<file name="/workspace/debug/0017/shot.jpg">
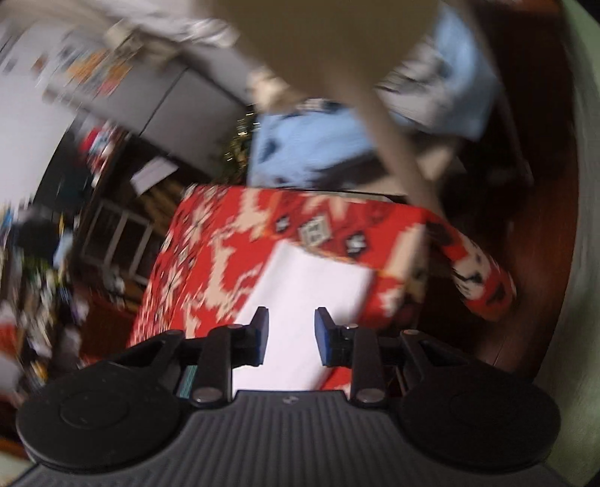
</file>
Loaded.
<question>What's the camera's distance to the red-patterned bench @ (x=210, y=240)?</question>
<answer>42.0 cm</answer>
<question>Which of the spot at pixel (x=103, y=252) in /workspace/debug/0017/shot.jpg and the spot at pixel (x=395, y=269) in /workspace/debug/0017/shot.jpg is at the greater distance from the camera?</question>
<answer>the spot at pixel (x=103, y=252) in /workspace/debug/0017/shot.jpg</answer>
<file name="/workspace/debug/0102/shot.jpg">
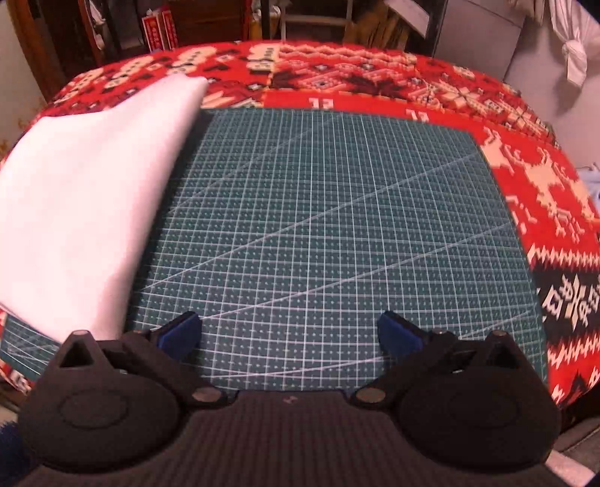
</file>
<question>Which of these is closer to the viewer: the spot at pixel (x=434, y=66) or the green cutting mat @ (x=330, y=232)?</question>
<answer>the green cutting mat @ (x=330, y=232)</answer>
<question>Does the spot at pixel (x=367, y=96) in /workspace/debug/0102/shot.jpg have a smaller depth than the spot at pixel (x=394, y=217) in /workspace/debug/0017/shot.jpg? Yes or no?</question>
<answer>no</answer>
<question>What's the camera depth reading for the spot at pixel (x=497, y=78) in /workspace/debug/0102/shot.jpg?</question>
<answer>109.7 cm</answer>
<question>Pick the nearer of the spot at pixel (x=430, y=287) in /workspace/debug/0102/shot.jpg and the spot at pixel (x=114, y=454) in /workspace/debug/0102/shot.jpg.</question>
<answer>the spot at pixel (x=114, y=454) in /workspace/debug/0102/shot.jpg</answer>
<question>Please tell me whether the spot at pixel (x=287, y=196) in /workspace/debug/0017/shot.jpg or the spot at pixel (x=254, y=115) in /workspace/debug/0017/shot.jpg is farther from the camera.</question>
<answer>the spot at pixel (x=254, y=115) in /workspace/debug/0017/shot.jpg</answer>
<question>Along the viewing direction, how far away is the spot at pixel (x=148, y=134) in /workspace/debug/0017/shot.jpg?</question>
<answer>137.1 cm</answer>
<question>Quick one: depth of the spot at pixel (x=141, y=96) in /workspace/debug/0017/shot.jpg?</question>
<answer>126.7 cm</answer>
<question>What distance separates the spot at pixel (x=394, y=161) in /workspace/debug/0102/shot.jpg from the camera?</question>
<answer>22.6 cm</answer>
